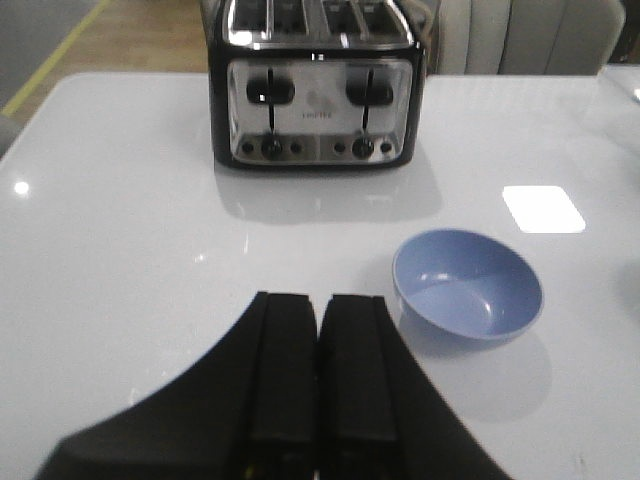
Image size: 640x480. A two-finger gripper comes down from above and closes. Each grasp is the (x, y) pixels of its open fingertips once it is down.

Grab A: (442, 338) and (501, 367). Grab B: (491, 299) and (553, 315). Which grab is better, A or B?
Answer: B

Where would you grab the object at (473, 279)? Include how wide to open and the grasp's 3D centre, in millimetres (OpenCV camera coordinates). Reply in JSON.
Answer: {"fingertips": [[484, 310], [558, 342]], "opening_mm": 66, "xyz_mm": [179, 97, 444]}

